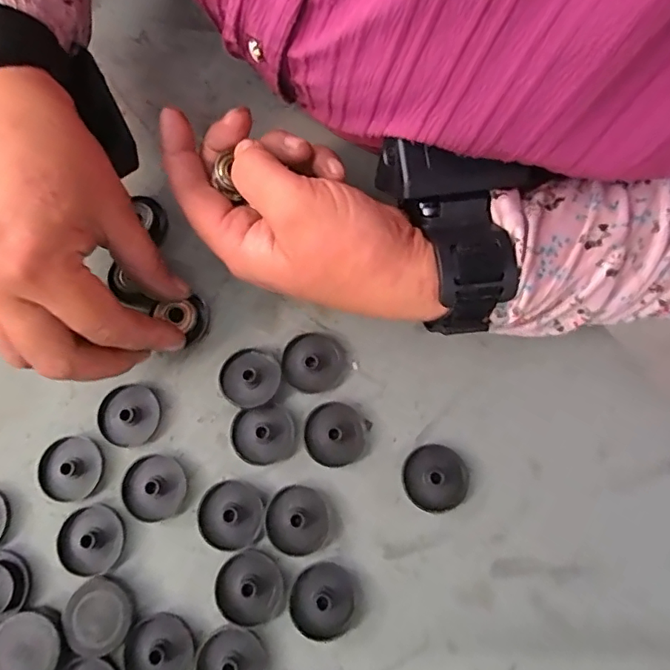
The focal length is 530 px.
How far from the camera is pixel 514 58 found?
0.185m

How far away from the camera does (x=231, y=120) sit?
258 millimetres

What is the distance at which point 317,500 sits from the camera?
0.919 ft

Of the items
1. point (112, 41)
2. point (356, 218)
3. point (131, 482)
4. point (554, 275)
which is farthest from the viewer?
point (112, 41)

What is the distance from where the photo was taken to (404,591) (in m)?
0.273

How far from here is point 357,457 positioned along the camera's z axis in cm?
28.4

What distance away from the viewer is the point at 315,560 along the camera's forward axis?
276 millimetres

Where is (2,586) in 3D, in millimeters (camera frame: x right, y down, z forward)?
(-165, 124, 264)

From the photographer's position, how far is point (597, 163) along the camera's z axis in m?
0.228

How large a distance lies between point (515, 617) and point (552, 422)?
0.097 m

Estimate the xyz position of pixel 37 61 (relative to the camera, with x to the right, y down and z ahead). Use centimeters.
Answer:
(-13.4, -12.3, 22.1)

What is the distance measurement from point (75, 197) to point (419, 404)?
19.9 cm

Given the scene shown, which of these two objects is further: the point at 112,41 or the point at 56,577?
the point at 112,41

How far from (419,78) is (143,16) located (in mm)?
247

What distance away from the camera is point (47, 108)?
0.216 meters

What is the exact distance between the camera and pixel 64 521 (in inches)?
10.80

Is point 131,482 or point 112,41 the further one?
point 112,41

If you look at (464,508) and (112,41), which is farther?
(112,41)

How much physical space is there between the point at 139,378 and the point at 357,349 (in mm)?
122

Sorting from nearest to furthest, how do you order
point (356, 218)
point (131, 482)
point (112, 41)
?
point (356, 218) < point (131, 482) < point (112, 41)

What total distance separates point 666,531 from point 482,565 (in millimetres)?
93

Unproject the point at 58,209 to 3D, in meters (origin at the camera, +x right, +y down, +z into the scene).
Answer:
(-0.115, -0.052, 0.211)

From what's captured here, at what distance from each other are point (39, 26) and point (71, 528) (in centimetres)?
24.3
